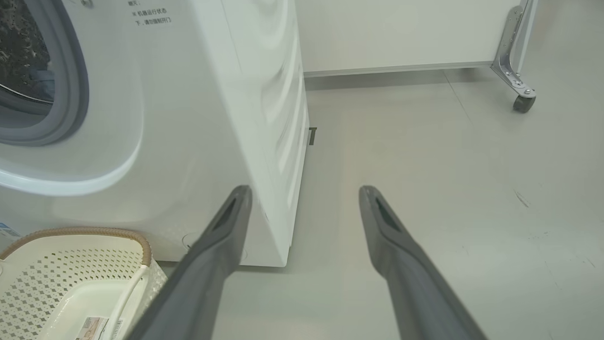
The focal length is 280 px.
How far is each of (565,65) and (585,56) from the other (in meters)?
0.125

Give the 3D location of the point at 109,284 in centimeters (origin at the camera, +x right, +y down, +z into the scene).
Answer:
(-37.1, 22.0, 50.0)

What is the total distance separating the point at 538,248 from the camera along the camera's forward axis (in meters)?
0.486

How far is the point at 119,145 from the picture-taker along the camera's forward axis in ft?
1.086

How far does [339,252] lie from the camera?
1.725 feet

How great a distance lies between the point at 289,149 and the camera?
0.535 m

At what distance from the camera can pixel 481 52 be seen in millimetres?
846

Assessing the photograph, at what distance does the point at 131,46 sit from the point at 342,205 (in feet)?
1.583

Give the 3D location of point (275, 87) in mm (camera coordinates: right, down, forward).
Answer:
(-42, -129, 442)

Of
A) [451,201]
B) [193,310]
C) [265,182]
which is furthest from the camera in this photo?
[451,201]

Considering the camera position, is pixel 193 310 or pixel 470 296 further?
pixel 470 296

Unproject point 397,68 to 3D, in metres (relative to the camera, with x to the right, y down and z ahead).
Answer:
(0.300, -0.320, 0.899)

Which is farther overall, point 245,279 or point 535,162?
point 535,162

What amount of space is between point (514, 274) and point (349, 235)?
28.7 cm

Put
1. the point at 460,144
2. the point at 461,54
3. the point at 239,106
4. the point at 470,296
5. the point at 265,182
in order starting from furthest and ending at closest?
the point at 461,54 → the point at 460,144 → the point at 470,296 → the point at 265,182 → the point at 239,106

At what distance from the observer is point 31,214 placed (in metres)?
0.429

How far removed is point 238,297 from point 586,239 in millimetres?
646

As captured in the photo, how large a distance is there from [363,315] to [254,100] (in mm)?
370

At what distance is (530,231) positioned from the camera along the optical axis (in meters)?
0.515

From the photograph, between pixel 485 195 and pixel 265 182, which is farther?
pixel 485 195

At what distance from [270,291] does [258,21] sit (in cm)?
42.5

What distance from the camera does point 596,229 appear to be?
49.9cm

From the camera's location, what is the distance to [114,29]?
0.777 feet
